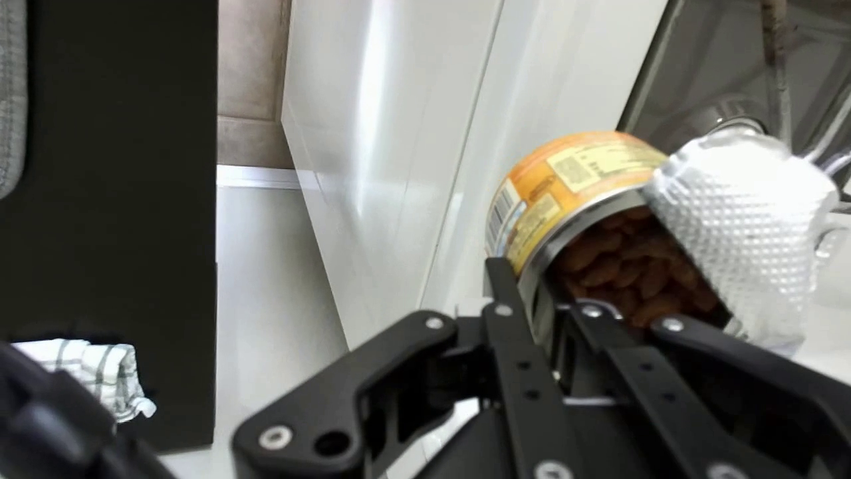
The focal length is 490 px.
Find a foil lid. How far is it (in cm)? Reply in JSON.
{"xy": [742, 200], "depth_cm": 13.0}
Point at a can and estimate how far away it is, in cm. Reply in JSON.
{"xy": [574, 183], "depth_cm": 15.5}
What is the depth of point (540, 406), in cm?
8.4
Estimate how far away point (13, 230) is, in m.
0.33
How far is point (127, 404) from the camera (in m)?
0.42
